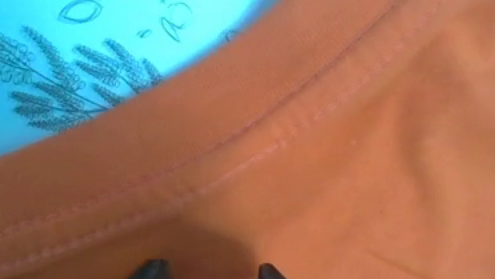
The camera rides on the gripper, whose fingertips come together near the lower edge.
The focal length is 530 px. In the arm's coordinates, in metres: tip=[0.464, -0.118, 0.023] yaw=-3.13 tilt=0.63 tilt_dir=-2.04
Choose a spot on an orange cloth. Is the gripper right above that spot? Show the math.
Orange cloth: pixel (423, 138)
Going straight down, the gripper lands at: (207, 273)
Error right in the image ≈ 0.065 m
Error up in the image ≈ 0.036 m
Image right, in the arm's axes = (cos(yaw), sin(yaw)) = (cos(-3.13), sin(-3.13)) = (-1.000, -0.012)
Image up, in the arm's axes = (-sin(yaw), cos(yaw)) = (0.012, -1.000)
Move = error right × image right + error up × image up = 0.065 × (-1.000, -0.012) + 0.036 × (0.012, -1.000) = (-0.065, -0.037) m
New position = tip + move = (0.464, -0.118) + (-0.065, -0.037) = (0.399, -0.155) m
Distance to move = √((-0.065)² + (-0.037)²) = 0.075 m
Lined up (within 0.02 m)? 0.075 ≥ 0.02, so no
